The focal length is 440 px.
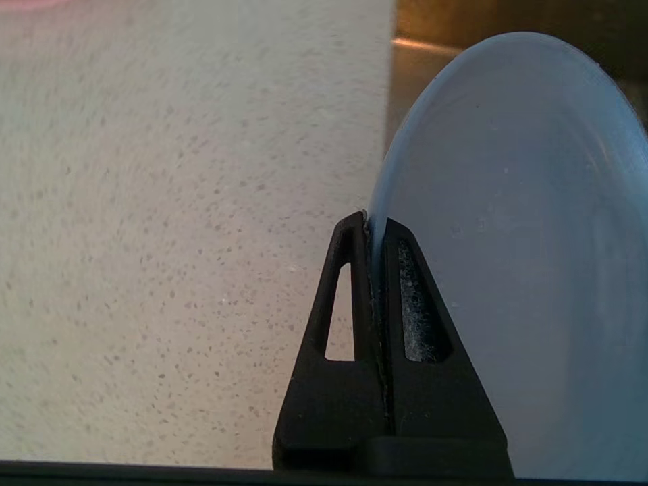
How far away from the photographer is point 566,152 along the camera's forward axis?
200 mm

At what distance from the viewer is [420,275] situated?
10.7cm

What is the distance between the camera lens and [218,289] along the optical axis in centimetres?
29.2

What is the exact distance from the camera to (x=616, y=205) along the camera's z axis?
211 millimetres

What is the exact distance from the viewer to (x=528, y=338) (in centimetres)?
19.5

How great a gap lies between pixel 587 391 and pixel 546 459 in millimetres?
41

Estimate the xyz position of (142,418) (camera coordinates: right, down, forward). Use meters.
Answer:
(-0.116, 0.111, 0.276)

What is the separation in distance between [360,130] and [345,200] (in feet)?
0.177

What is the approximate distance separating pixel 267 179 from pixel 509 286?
0.178 meters

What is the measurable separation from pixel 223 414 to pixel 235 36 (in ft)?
0.845

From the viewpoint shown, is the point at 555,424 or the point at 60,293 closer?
the point at 555,424

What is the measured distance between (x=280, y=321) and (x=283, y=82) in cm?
16.9

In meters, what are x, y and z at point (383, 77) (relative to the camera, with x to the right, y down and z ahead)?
(0.045, -0.125, 0.333)

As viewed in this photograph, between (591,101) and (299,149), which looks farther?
(299,149)

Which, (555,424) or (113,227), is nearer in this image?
(555,424)

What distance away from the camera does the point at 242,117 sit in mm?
305

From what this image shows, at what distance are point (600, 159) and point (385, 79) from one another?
0.571 ft

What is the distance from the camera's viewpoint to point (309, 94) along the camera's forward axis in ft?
1.040

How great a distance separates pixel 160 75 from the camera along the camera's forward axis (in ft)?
0.964

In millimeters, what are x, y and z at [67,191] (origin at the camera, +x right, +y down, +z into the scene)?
(-162, -33, 276)

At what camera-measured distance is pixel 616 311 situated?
0.212 meters
